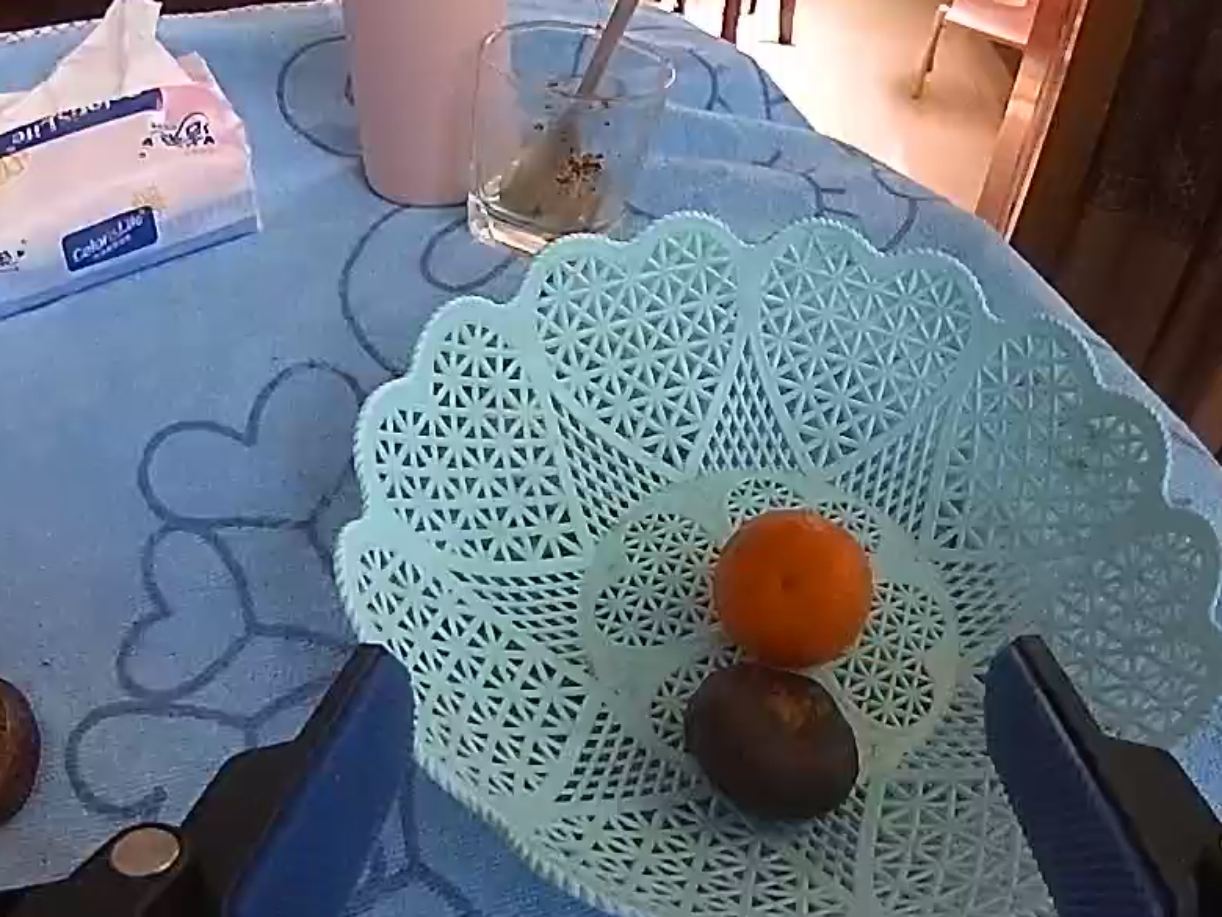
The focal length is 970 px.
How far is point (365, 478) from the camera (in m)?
0.210
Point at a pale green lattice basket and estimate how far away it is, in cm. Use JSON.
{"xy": [553, 434], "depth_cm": 26.9}
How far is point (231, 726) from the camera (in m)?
0.206
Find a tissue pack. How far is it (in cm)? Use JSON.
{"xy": [91, 176], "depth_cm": 29.0}
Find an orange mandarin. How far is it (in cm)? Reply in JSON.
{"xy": [791, 587], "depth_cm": 22.8}
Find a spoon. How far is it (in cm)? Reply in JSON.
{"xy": [569, 144], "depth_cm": 32.8}
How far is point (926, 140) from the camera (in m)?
2.468
